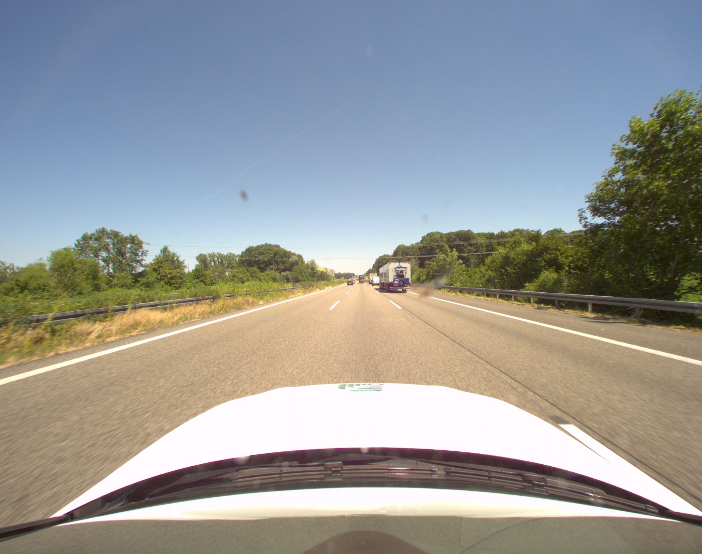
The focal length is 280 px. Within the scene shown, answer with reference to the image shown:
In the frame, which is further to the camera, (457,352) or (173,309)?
(173,309)

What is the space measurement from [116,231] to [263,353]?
43.5 m

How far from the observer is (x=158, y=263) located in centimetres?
4472

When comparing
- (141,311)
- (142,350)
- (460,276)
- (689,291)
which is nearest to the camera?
(142,350)

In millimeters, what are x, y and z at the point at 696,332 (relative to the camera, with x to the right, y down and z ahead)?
(9185, 1470, 7237)

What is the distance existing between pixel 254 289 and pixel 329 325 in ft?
44.3

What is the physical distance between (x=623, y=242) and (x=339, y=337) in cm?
1403

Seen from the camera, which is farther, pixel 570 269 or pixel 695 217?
pixel 570 269

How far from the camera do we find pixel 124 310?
9852 mm

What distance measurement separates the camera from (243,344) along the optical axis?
6.93 metres

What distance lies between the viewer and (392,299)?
71.0 feet

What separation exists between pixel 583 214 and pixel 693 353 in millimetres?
12745

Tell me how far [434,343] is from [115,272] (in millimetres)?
43667

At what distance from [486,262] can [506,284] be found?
6.50m

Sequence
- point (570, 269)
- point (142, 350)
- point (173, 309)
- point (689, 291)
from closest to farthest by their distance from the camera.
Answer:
point (142, 350)
point (173, 309)
point (689, 291)
point (570, 269)

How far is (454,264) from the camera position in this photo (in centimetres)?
4354

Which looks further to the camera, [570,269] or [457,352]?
[570,269]

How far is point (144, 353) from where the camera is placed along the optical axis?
243 inches

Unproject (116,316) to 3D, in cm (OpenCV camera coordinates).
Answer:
(-780, 130, 954)

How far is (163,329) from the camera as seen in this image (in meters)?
9.22

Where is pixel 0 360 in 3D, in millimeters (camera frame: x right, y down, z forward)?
(-6859, 1629, 5668)

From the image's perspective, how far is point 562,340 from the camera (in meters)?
6.72

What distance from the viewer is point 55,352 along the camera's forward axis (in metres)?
6.32
